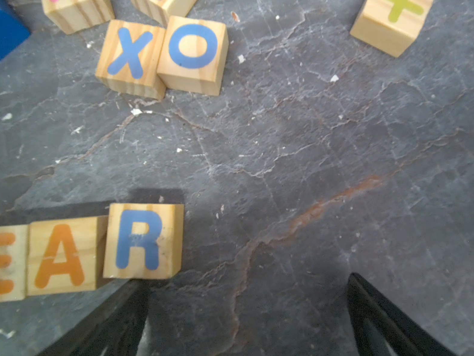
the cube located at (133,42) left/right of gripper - left
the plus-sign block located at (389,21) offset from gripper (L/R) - 7.0 centimetres to the right
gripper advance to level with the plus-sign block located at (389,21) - 6.1 centimetres
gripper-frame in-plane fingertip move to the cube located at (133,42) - 5.8 centimetres to the left and 9.8 centimetres up
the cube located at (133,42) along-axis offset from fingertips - 5.4 centimetres
